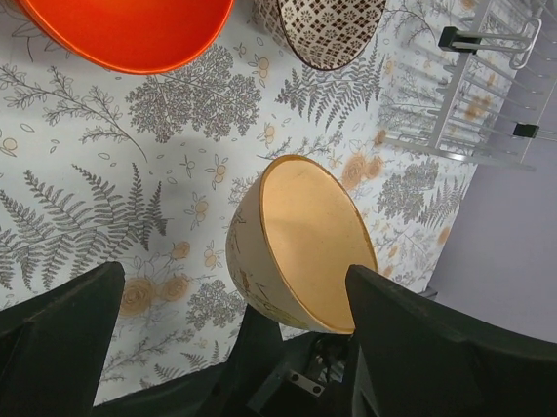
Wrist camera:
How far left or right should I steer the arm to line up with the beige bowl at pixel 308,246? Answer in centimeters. Right 4.9 cm.
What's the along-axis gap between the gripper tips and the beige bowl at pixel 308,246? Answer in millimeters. 72 mm.
